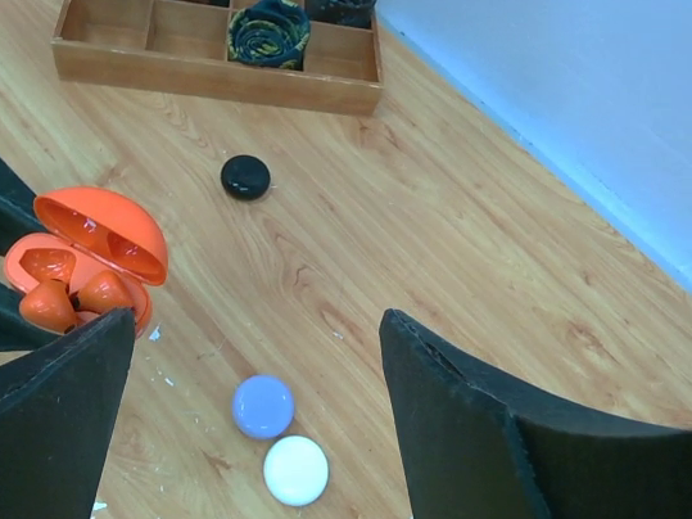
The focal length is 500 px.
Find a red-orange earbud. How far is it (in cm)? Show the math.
Pixel: (45, 307)
Edges: (24, 317), (70, 301)
Span in the image = sqrt((70 - 24)**2 + (317 - 301)**2) = 49 px
Actual span ~ 1.4 cm
Depth = focal length * actual span / span in the image = 500 * 1.4 / 49 = 14.3 cm
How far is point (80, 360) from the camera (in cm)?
11.0
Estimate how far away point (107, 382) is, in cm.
12.8
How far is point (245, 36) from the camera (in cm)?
54.1
